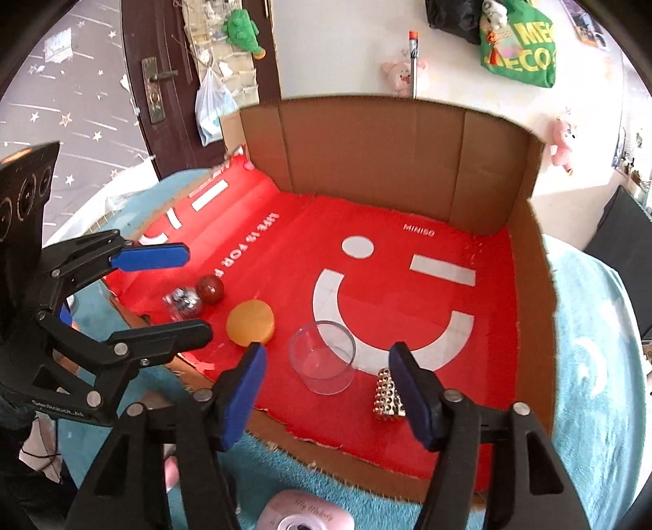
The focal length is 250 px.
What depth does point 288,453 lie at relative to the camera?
0.322 feet

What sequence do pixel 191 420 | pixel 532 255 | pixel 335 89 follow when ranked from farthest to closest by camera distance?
pixel 335 89 > pixel 532 255 > pixel 191 420

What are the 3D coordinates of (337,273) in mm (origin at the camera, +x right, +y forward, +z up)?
(9, 224, 8)

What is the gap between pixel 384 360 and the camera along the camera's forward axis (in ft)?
0.546

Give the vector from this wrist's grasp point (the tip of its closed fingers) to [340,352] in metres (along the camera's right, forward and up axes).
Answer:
(0.009, 0.044, -0.013)

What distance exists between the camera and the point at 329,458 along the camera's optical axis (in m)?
0.106

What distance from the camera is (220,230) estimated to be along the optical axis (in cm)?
27.4

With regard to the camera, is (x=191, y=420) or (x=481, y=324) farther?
(x=481, y=324)

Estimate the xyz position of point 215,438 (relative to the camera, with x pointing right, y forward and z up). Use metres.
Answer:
(-0.033, 0.059, -0.047)

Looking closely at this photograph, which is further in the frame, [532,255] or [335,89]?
[335,89]

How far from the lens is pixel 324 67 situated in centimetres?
86.6

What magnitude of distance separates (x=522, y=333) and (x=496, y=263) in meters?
0.100

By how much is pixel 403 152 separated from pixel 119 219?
56.6 cm

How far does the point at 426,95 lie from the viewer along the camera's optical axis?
29.68 inches

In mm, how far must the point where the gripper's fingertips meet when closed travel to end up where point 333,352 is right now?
48

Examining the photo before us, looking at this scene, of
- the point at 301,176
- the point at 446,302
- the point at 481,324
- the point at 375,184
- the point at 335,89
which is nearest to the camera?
the point at 481,324

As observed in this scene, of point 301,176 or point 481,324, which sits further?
point 301,176

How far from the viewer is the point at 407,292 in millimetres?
206

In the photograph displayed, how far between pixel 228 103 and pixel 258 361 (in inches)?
37.37

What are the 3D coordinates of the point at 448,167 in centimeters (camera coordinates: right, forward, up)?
(12.4, 21.2, 11.7)

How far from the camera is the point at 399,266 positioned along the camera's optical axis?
0.228 m

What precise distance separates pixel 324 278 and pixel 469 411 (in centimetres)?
17.1

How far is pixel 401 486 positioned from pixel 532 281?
0.155 meters

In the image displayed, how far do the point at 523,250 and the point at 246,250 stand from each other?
270 millimetres

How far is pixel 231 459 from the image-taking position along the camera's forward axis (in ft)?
0.416

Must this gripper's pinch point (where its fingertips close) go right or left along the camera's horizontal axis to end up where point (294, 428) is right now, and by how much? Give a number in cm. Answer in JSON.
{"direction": "left", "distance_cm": 2.1}

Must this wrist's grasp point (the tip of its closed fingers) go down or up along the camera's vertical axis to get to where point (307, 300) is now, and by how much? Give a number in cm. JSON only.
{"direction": "up", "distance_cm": 2.2}
